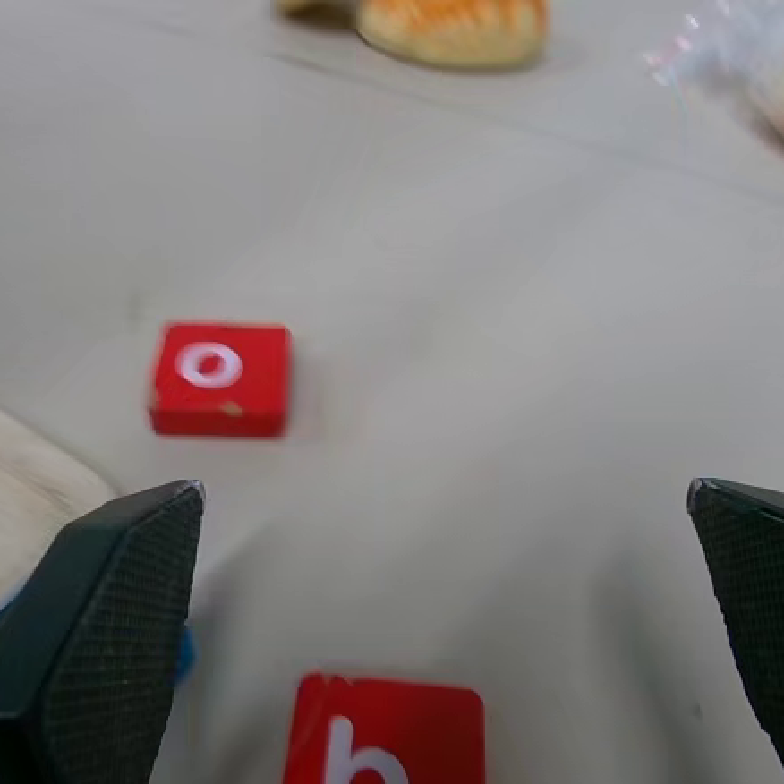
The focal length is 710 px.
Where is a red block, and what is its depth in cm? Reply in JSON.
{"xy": [219, 374], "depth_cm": 15.7}
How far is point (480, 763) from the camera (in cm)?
10.5
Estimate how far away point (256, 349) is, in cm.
16.3
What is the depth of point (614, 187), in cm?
24.7
